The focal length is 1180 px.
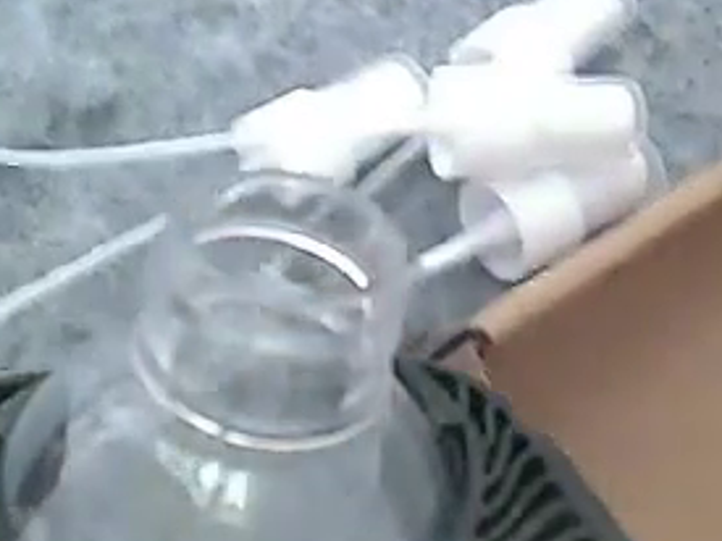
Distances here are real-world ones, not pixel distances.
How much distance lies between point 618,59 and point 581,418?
90 mm

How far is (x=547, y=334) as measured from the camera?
273 mm

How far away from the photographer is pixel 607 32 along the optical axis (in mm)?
289

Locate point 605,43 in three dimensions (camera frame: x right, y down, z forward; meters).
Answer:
(0.060, -0.056, 0.293)

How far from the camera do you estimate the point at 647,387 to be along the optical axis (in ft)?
0.90

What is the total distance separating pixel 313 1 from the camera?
11.04 inches

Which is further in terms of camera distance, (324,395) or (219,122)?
(219,122)

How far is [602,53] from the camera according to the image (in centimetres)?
29.4

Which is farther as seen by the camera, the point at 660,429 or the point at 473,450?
the point at 660,429

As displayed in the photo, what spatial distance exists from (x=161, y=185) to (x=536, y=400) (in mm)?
96

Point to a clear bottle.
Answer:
(255, 492)

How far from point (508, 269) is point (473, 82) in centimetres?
4.2

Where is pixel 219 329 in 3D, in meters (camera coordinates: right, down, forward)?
(-0.014, 0.006, 0.117)

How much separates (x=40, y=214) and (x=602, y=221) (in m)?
0.12

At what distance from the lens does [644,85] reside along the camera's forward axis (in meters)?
0.29

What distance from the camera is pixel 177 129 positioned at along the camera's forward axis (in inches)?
10.43

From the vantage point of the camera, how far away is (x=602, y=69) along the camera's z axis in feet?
0.96

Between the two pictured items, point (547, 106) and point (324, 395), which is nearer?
point (324, 395)
